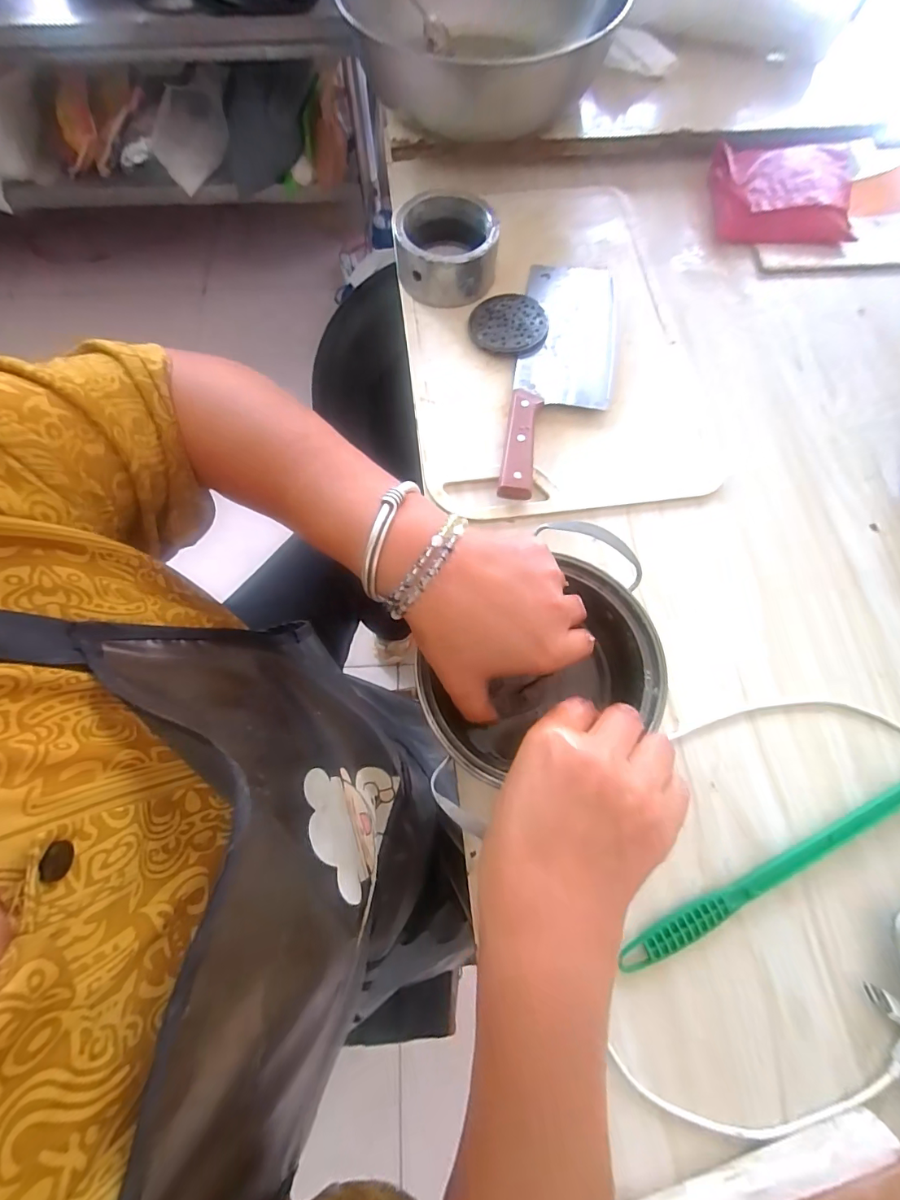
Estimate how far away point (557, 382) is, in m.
0.441
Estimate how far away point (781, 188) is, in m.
0.500
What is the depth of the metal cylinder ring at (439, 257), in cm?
47.8
